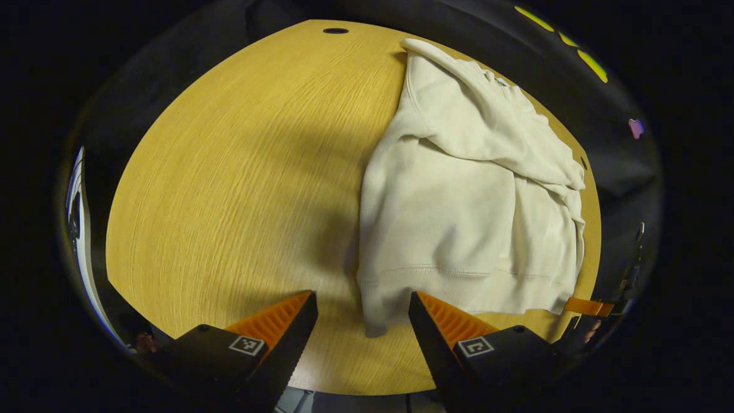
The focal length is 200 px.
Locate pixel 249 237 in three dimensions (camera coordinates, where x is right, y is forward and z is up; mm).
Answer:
(-80, 119, -23)

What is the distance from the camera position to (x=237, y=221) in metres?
0.12

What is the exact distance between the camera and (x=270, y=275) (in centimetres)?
11.8

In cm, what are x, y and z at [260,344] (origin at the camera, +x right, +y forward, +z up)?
(-4.4, 5.4, -6.3)

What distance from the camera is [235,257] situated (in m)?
0.11

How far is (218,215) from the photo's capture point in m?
0.12

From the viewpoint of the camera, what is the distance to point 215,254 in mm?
111

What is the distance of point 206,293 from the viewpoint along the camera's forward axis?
104 millimetres

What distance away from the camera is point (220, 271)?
0.360 feet

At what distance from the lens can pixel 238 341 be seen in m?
0.05

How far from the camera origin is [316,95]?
0.468 ft
